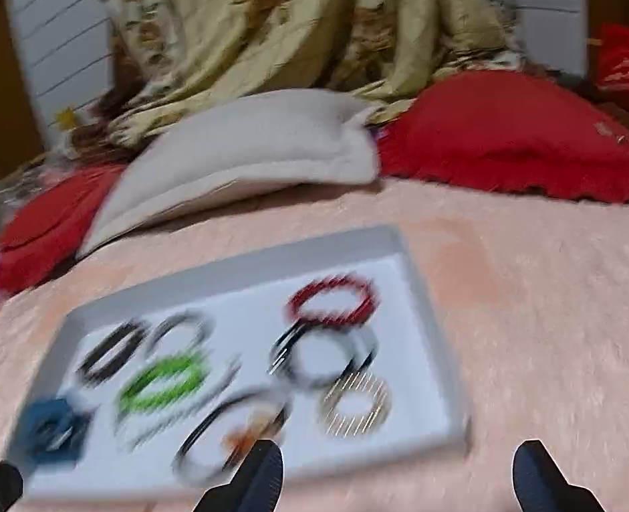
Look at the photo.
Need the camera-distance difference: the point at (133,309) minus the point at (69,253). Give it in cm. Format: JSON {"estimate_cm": -15.5}
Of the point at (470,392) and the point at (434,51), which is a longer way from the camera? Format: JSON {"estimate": "point at (434,51)"}
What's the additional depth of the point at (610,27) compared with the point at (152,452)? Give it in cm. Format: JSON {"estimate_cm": 55.3}
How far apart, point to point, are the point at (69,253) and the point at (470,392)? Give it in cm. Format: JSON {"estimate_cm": 52.5}
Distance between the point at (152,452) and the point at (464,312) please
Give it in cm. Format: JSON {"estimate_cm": 21.8}
